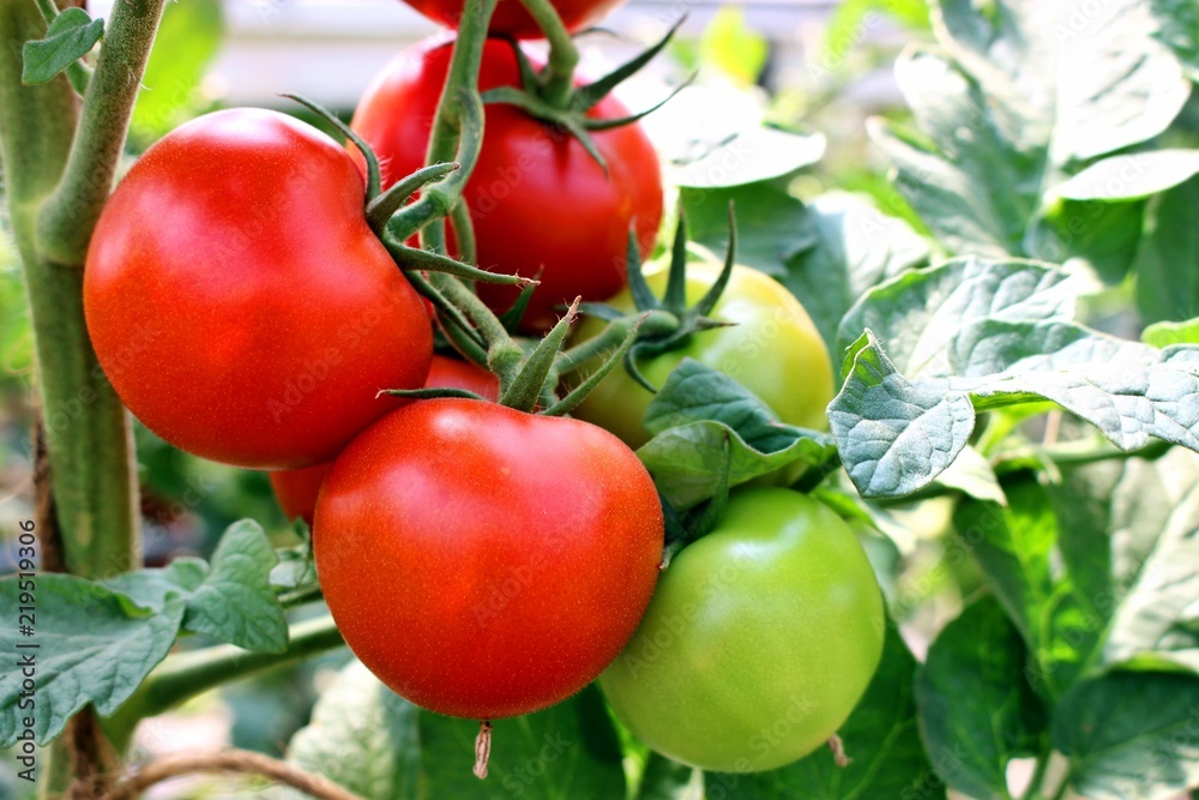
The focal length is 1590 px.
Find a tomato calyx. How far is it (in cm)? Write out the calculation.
Pixel: (395, 210)
Edge pixels: (299, 95), (500, 284)
Span in the image = sqrt((500 - 299)^2 + (284 - 95)^2) = 276 px
Physical span ≈ 5.5 cm
Distance = focal length * physical span / span in the image = 1590 * 5.5 / 276 = 31.7 cm
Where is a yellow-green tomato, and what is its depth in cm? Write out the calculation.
Pixel: (753, 639)
Edge pixels: (662, 752), (844, 522)
Span in the image = sqrt((844 - 662)^2 + (752 - 522)^2) = 293 px
Physical span ≈ 6.1 cm
Distance = focal length * physical span / span in the image = 1590 * 6.1 / 293 = 33.1 cm
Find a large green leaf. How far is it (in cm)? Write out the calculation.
Pixel: (955, 307)
Edge pixels: (837, 336), (1072, 281)
Span in the image = sqrt((1072 - 837)^2 + (336 - 281)^2) = 241 px
Physical span ≈ 5.5 cm
Distance = focal length * physical span / span in the image = 1590 * 5.5 / 241 = 36.3 cm
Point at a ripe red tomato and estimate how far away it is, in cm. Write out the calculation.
Pixel: (252, 293)
Edge pixels: (169, 134), (331, 455)
Span in the image = sqrt((331 - 169)^2 + (455 - 134)^2) = 360 px
Physical span ≈ 7.0 cm
Distance = focal length * physical span / span in the image = 1590 * 7.0 / 360 = 30.9 cm
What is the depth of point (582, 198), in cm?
36.9
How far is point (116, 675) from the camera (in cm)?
32.8
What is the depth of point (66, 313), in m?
0.354
